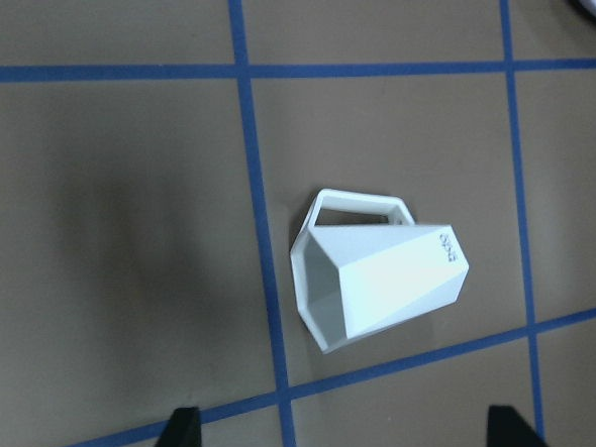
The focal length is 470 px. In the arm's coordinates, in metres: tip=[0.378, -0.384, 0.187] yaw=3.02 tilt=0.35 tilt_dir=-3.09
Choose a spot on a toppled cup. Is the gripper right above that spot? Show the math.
Toppled cup: pixel (378, 277)
Going straight down, the gripper lands at: (239, 313)
Error right in the picture ≈ 0.076 m
Error up in the picture ≈ 0.028 m
Picture right, in the arm's axes = (cos(yaw), sin(yaw)) = (cos(3.02), sin(3.02)) = (-0.993, 0.121)
Picture up, in the arm's axes = (-sin(yaw), cos(yaw)) = (-0.121, -0.993)
Move = error right × picture right + error up × picture up = 0.076 × (-0.993, 0.121) + 0.028 × (-0.121, -0.993) = (-0.079, -0.019) m
Target = tip + move = (0.378, -0.384) + (-0.079, -0.019) = (0.299, -0.403) m
Length of the move = √((-0.079)² + (-0.019)²) = 0.081 m
Lined up (within 0.02 m)? 0.081 ≥ 0.02, so no
